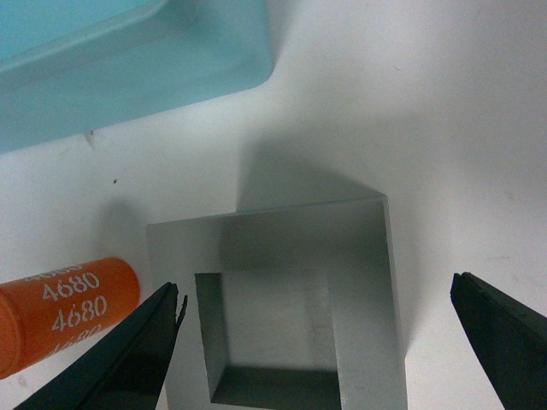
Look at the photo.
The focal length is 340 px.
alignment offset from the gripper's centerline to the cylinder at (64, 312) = 12.1 cm to the left, 6.9 cm down.
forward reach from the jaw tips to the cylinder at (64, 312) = 5.3 cm.
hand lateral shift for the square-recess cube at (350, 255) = 1.7 cm to the right.
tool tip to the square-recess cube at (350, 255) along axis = 1.1 cm.
